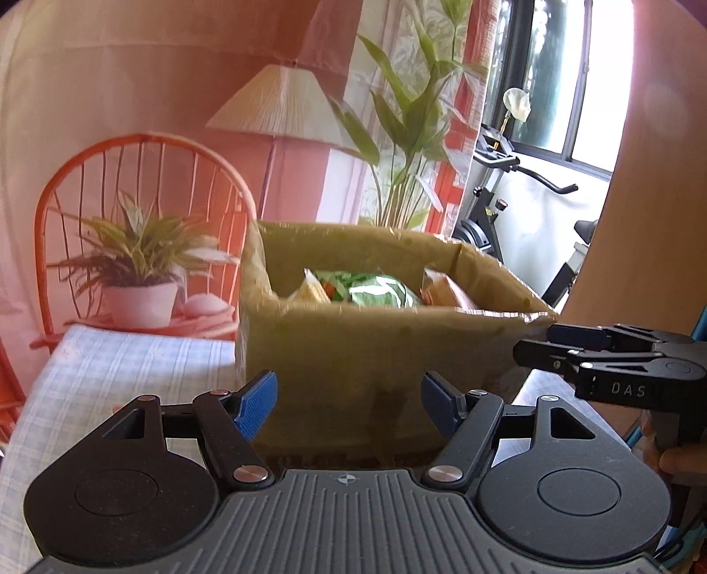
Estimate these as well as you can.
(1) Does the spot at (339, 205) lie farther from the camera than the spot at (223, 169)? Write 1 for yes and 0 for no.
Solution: 1
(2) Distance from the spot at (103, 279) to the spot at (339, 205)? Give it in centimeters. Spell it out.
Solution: Forty-five centimetres.
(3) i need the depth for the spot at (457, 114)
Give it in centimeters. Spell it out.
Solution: Sixty-three centimetres.
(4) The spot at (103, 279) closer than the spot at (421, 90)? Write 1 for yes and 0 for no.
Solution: 1
